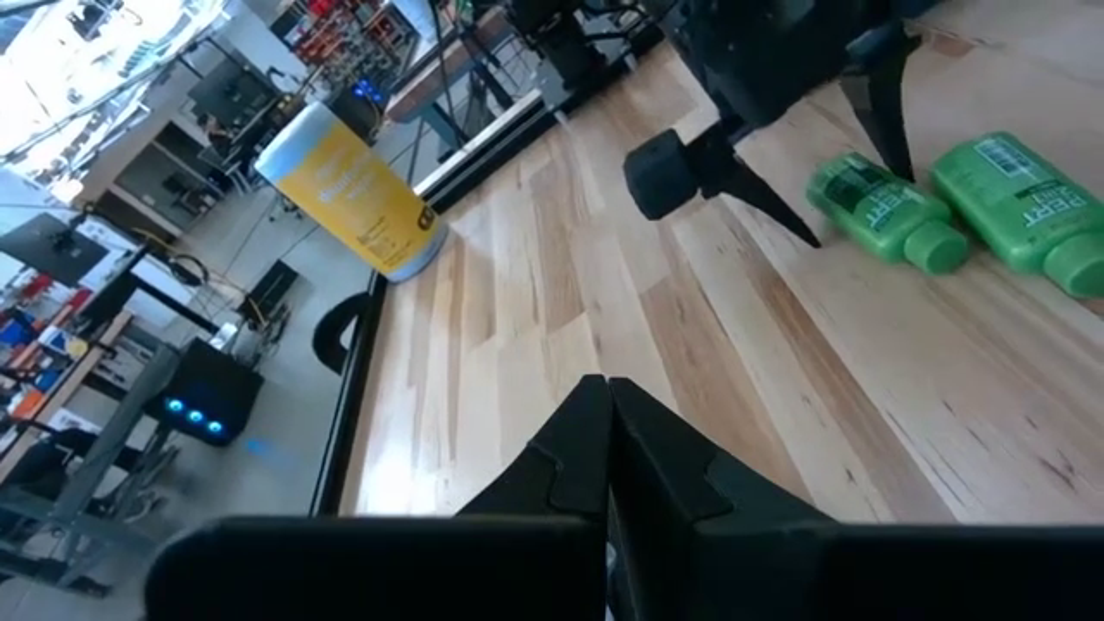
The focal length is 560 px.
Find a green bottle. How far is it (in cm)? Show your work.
Location: (1032, 213)
Edges: (999, 256), (1061, 173)
Apparent span = sqrt((1061 - 999)**2 + (256 - 173)**2) = 104 px
Physical span ~ 4.5 cm
Depth = focal length * physical span / apparent span = 560 * 4.5 / 104 = 24.2 cm
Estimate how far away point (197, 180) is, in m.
5.098
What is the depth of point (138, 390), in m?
3.273
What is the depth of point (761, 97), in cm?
24.5
